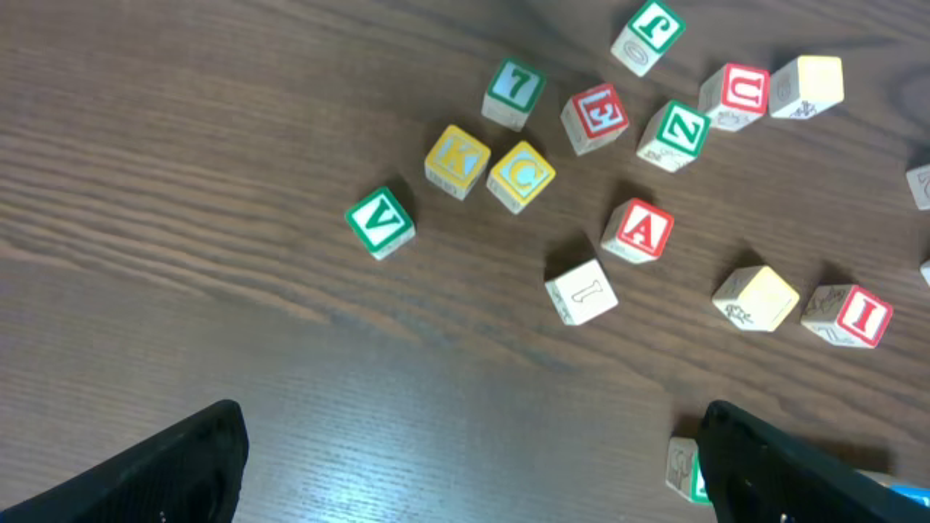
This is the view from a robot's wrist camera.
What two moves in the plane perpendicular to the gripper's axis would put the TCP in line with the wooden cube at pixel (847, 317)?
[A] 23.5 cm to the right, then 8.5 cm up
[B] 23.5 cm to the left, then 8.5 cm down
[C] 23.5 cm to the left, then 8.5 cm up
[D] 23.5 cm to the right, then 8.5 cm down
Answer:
[D]
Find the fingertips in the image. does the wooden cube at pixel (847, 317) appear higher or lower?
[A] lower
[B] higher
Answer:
[B]
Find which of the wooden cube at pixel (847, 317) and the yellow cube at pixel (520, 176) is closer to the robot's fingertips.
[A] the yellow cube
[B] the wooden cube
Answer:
[A]
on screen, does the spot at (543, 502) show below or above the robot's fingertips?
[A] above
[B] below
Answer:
[B]
